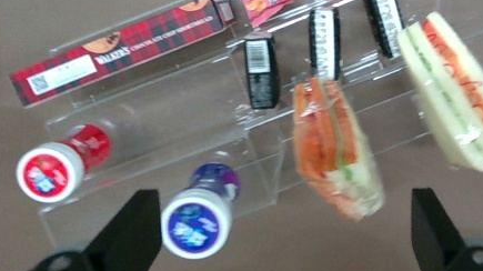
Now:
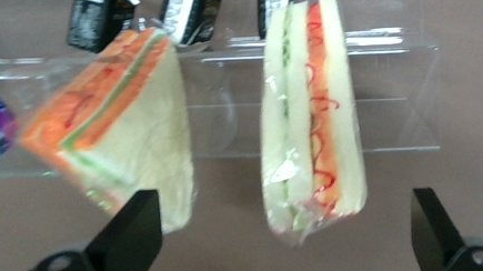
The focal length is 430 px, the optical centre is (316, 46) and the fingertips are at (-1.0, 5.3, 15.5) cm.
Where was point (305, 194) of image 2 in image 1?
out of view
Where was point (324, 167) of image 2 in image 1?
out of view
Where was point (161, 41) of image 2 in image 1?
[330, 83]
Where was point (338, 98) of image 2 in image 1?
[478, 78]
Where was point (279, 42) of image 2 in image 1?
[416, 56]
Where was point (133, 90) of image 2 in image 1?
[345, 120]
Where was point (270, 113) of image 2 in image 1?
[440, 104]
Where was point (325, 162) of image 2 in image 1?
out of view
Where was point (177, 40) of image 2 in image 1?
[331, 79]
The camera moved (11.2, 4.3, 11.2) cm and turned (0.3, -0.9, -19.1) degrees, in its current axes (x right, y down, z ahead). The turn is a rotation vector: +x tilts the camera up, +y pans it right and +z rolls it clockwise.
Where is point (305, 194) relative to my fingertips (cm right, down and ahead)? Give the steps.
Same point in image 1: out of view, so can't triangulate
Depth by eye ~ 20.9 cm
Right of the camera = (x - centre x) * depth / focal length = (305 - 316) * 20.9 / 430 = -0.5 cm
Down from the camera = (y - centre y) * depth / focal length = (194 - 46) * 20.9 / 430 = 7.2 cm
Offset = (right, down, depth) - fingertips = (-0.5, 7.2, 20.9) - (-1.0, 5.3, 15.5) = (0.5, 1.9, 5.4) cm
Would closing now pinch that exact spot? no
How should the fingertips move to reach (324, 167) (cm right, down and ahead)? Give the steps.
Same point in image 1: out of view, so can't triangulate
Depth by eye ~ 21.6 cm
Right of the camera = (x - centre x) * depth / focal length = (324 - 316) * 21.6 / 430 = 0.4 cm
Down from the camera = (y - centre y) * depth / focal length = (167 - 46) * 21.6 / 430 = 6.1 cm
Offset = (right, down, depth) - fingertips = (0.4, 6.1, 21.6) - (-1.0, 5.3, 15.5) = (1.4, 0.8, 6.1) cm
Would closing now pinch that exact spot? no
